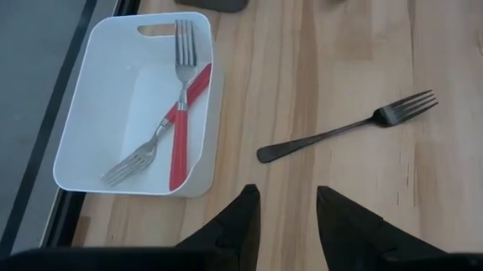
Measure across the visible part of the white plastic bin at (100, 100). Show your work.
Actual size ≈ 15.1 cm
Opposite edges: (72, 97), (219, 107)
Apparent size = sqrt((219 - 72)^2 + (107 - 97)^2) = 147 px
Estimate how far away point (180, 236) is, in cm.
30.0
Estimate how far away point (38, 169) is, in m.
1.27
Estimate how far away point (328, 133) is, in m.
0.31
